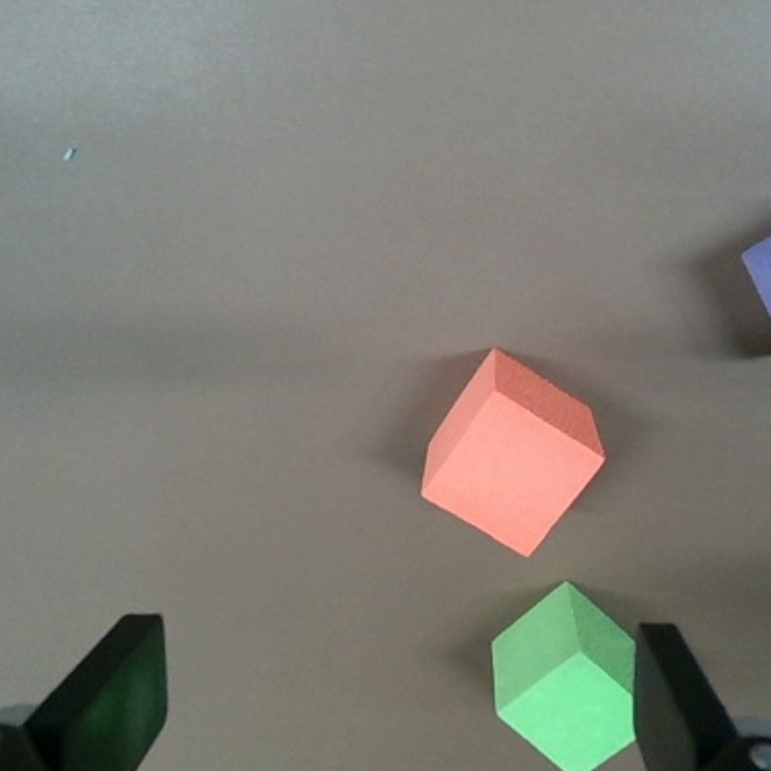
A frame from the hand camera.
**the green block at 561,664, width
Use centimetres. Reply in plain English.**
The green block at 561,664 measures 8.3 cm across.

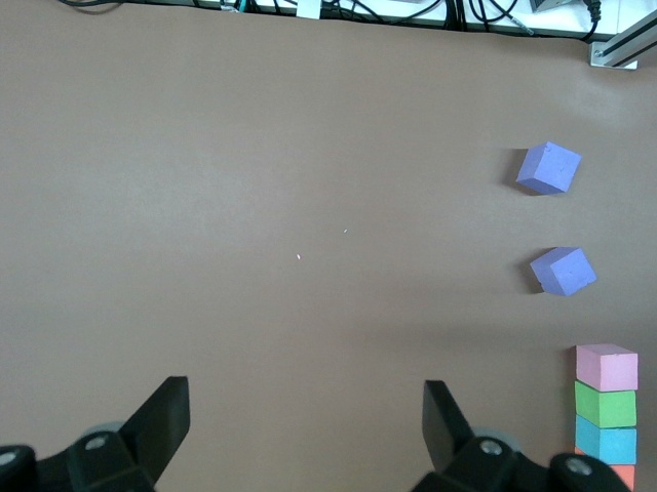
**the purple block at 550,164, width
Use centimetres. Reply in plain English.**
The purple block at 550,164 measures 7.7 cm across.

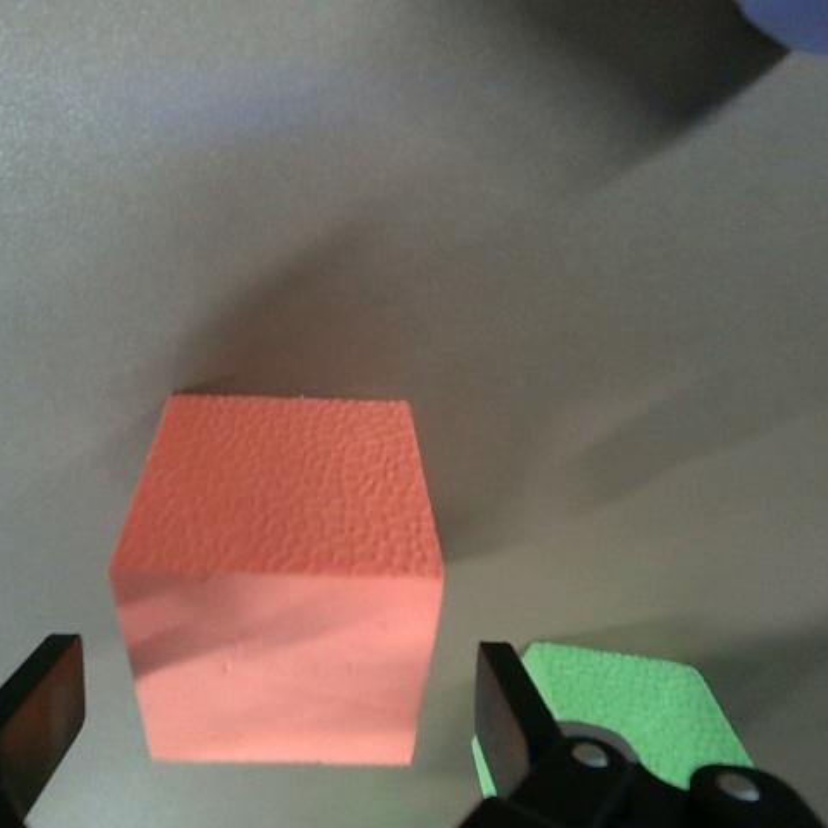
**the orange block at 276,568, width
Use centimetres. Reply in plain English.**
The orange block at 276,568 measures 5.9 cm across.

